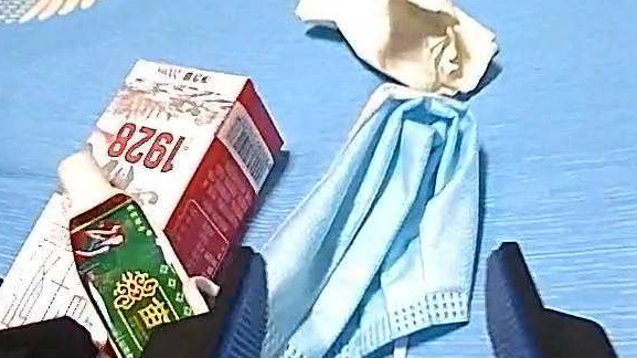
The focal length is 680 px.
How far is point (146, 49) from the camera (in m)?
0.301
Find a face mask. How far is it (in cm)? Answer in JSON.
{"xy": [371, 266], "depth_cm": 17.9}
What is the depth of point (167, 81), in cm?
22.0
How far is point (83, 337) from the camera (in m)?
0.156
